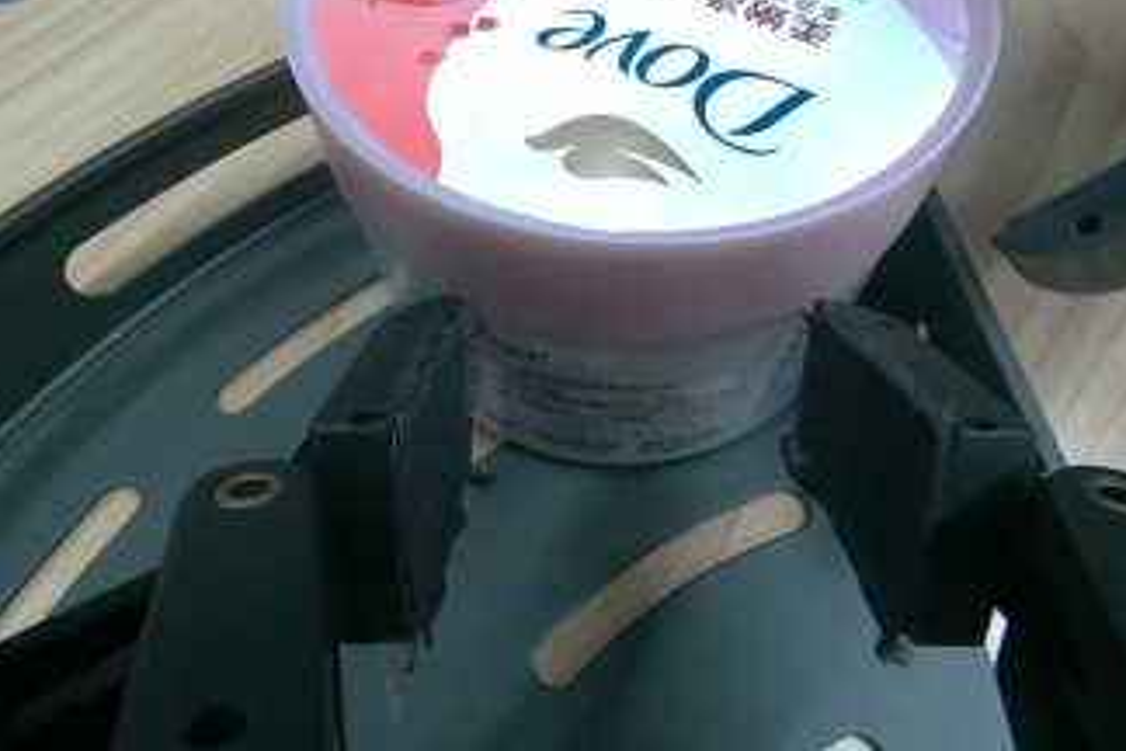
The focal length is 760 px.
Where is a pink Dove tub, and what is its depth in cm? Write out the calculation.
Position in the image: (644, 102)
Opposite edges: (342, 191), (926, 191)
Size in pixels = 926 - 342 = 584 px
Physical size ~ 7.4 cm
Distance from the camera = focal length * physical size / size in pixels = 760 * 7.4 / 584 = 9.6 cm
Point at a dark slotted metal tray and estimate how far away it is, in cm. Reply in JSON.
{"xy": [741, 672], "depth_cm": 12.3}
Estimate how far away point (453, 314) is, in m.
0.087
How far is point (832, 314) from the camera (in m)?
0.088
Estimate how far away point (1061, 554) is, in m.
0.063
